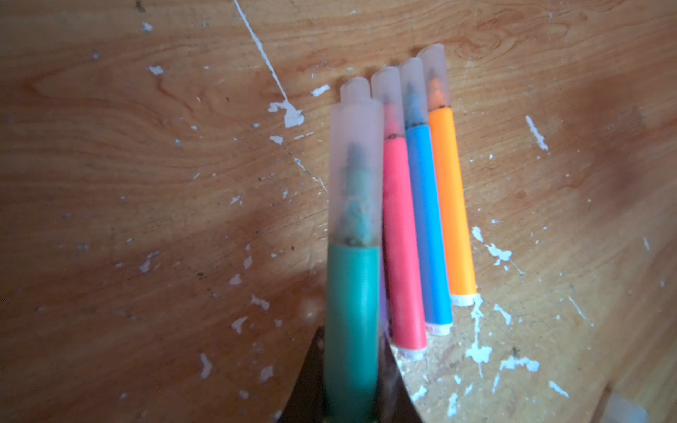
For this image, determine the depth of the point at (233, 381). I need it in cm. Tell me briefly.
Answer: The point at (233, 381) sits about 9.6 centimeters away.
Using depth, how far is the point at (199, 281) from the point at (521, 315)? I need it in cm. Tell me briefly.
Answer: Straight line: 17.9 centimeters.
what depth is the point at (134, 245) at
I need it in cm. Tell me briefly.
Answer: 9.2 centimeters.
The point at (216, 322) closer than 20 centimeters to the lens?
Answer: Yes.
